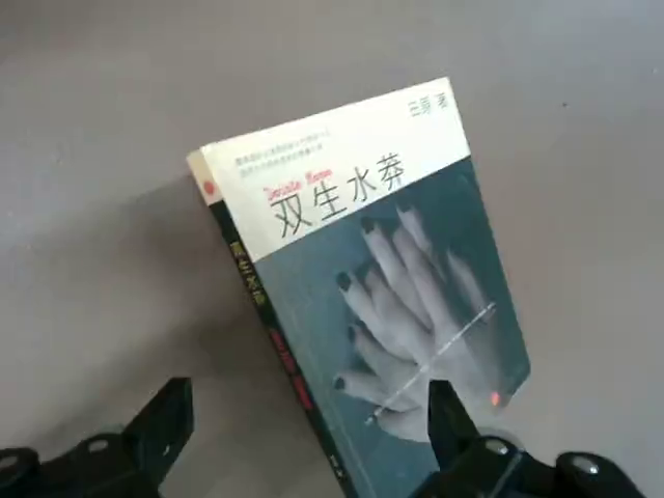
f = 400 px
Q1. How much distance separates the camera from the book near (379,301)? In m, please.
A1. Approximately 0.205 meters

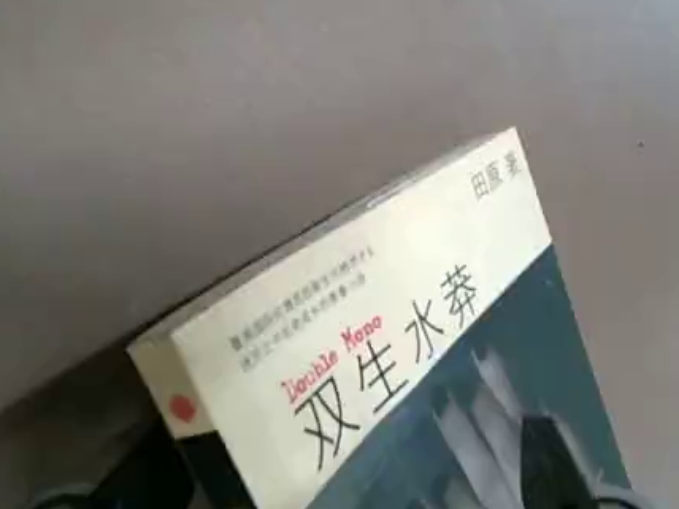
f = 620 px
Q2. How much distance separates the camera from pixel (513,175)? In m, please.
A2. Approximately 0.224 meters

